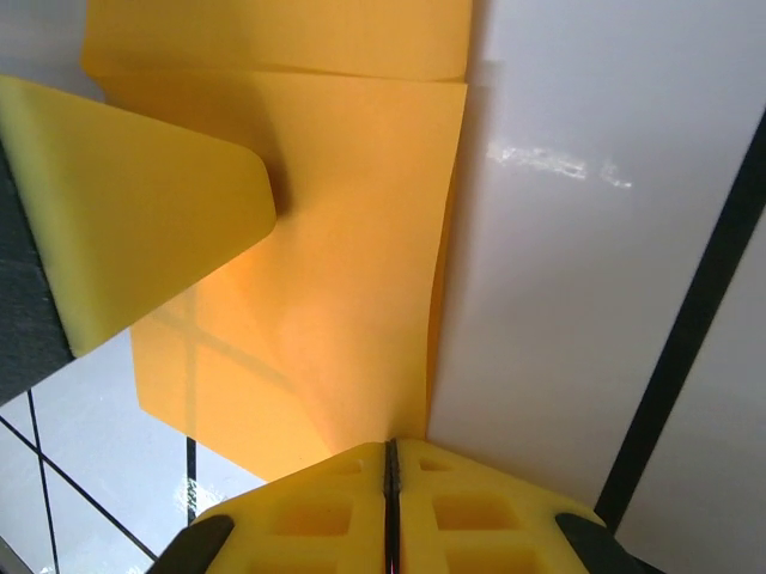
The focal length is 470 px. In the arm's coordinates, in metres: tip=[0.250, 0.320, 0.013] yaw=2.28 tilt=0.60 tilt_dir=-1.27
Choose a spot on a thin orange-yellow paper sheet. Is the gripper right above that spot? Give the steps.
Thin orange-yellow paper sheet: pixel (289, 359)
Going straight down, the gripper lands at: (398, 461)
Offset right in the picture: about -0.026 m
Offset up in the picture: about 0.017 m
Picture right, in the arm's axes = (cos(yaw), sin(yaw)) = (cos(2.28), sin(2.28)) = (-0.651, 0.759)
Picture up, in the arm's axes = (-sin(yaw), cos(yaw)) = (-0.759, -0.651)
Move = offset right * picture right + offset up * picture up = -0.026 * (-0.651, 0.759) + 0.017 * (-0.759, -0.651) = (0.004, -0.031) m
Goal = tip + move = (0.250, 0.320) + (0.004, -0.031) = (0.254, 0.289) m
Distance to move = sqrt(0.004^2 + (-0.031)^2) = 0.031 m
Lined up (within 0.02 m)? 0.031 >= 0.02, so no
